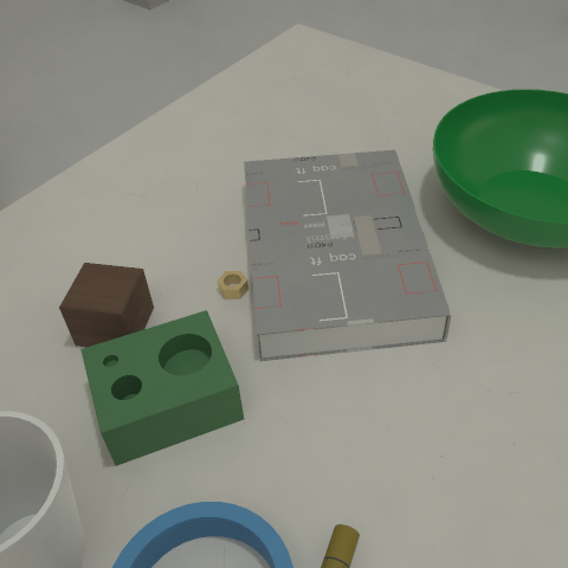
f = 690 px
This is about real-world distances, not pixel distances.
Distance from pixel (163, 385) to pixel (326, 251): 16 cm
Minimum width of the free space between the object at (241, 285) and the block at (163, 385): 4 cm
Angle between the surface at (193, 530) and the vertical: 0 degrees
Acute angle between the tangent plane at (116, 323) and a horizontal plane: 90 degrees
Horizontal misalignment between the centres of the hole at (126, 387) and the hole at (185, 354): 4 cm
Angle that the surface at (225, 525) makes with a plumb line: 0 degrees
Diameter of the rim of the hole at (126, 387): 2 cm
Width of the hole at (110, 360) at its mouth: 1 cm
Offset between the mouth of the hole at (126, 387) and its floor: 2 cm
